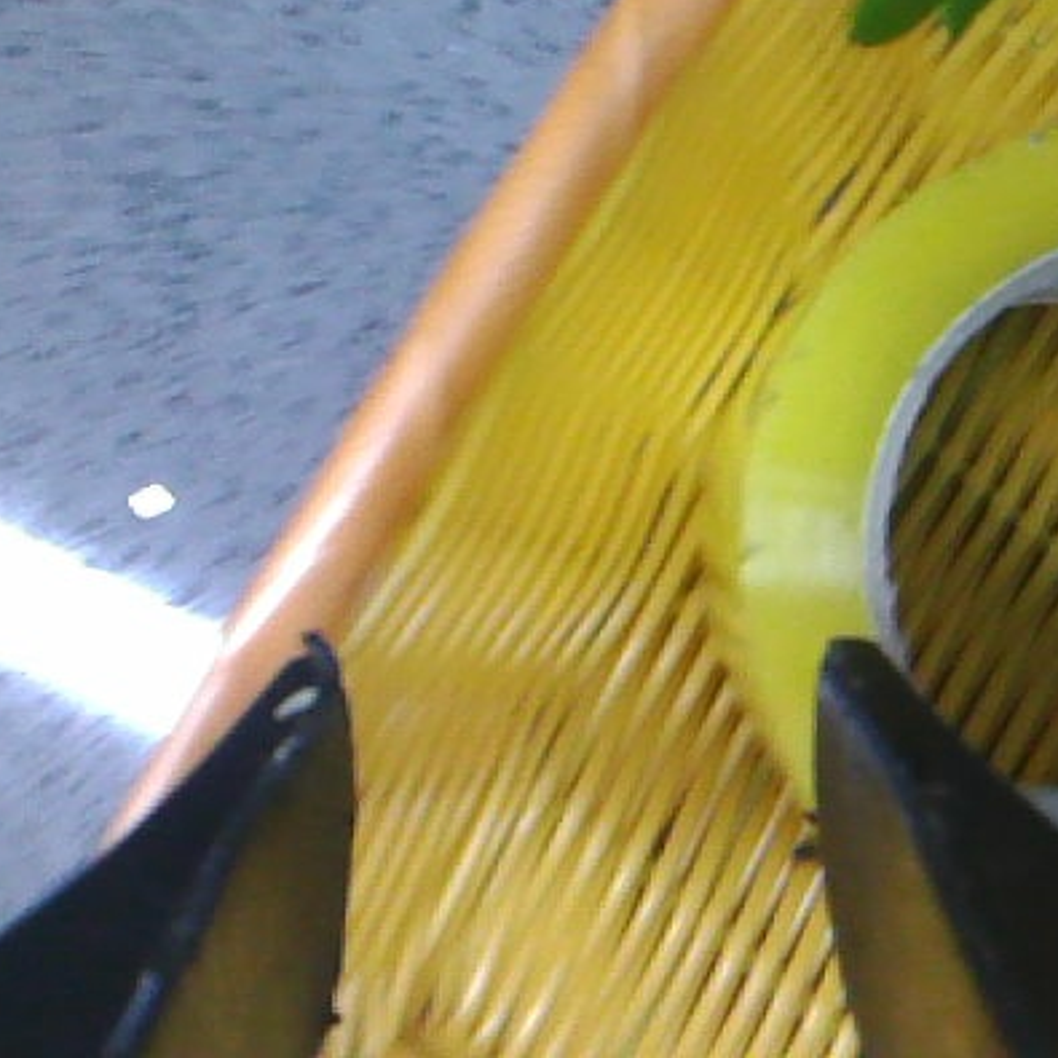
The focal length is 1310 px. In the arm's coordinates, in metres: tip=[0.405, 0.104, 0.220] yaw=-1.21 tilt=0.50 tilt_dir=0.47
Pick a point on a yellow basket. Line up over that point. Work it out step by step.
Yellow basket: at (590, 882)
Going straight down, the gripper lands at: (605, 667)
Error right in the image ≈ -0.003 m
Error up in the image ≈ -0.032 m
Image right, in the arm's axes = (cos(yaw), sin(yaw)) = (cos(-1.21), sin(-1.21)) = (0.353, -0.936)
Image up, in the arm's axes = (-sin(yaw), cos(yaw)) = (0.936, 0.353)
Move = error right × image right + error up × image up = -0.003 × (0.353, -0.936) + (-0.032) × (0.936, 0.353) = (-0.031, -0.008) m
Goal = tip + move = (0.405, 0.104) + (-0.031, -0.008) = (0.374, 0.096) m
Length of the move = √((-0.031)² + (-0.008)²) = 0.032 m
Lined up already (within 0.02 m)? 0.032 ≥ 0.02, so no
